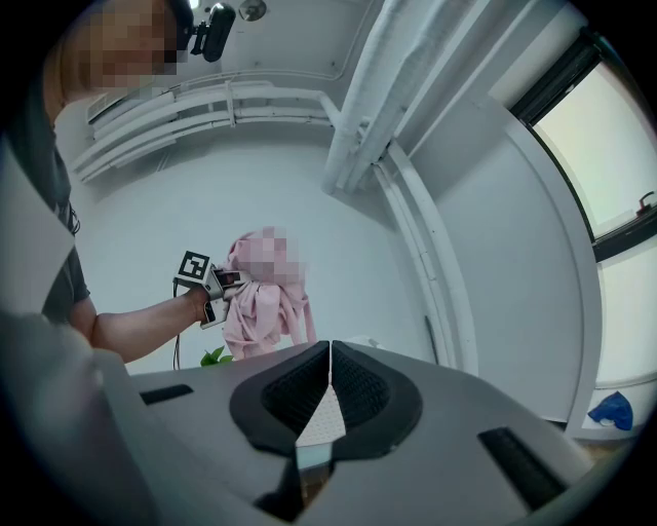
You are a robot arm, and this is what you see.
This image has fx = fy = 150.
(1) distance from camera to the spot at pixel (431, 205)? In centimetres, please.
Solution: 71.0 cm
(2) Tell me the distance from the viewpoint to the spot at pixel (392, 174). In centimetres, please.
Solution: 93.9 cm
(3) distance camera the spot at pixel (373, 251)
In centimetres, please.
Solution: 117.1 cm
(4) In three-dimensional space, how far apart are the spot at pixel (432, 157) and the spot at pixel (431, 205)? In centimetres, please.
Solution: 39.1 cm
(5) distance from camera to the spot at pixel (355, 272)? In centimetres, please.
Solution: 108.5 cm
